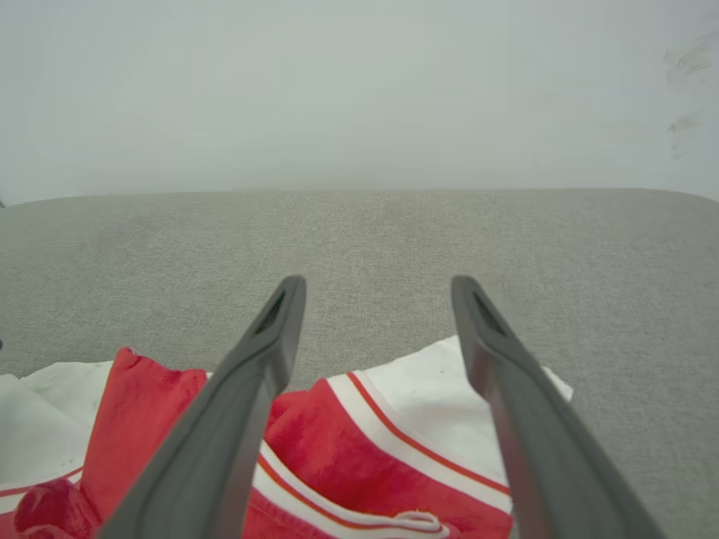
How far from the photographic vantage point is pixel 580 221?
1.211 feet

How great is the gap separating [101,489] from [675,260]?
0.449 m

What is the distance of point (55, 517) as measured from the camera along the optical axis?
17.3cm

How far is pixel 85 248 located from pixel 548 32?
2.134ft

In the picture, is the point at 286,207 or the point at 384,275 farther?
the point at 286,207

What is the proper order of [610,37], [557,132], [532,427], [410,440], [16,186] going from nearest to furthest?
[532,427] → [410,440] → [610,37] → [557,132] → [16,186]

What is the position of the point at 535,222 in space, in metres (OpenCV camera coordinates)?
(0.183, -0.049, 0.372)

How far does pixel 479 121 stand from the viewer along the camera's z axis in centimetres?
56.8

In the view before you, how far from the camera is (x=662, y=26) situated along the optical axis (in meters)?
0.447

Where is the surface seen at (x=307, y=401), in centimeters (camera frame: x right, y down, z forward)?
(-2.8, 7.1, 20.0)

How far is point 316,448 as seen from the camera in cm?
18.6

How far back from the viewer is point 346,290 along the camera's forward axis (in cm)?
31.4

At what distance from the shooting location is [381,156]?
24.82 inches

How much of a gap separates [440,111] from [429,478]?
1.746 feet

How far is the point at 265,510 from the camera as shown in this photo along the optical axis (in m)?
0.166

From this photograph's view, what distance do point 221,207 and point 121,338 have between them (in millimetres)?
222

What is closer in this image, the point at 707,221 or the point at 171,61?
the point at 707,221

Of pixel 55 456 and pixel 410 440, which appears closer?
pixel 410 440

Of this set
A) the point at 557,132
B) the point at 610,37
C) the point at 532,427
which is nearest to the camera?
the point at 532,427

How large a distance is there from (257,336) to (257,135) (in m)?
0.633

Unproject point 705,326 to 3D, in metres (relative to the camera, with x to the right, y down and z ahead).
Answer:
(0.255, 0.043, 0.253)

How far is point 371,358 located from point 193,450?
0.203 m

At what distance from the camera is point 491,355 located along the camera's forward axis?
0.263 ft
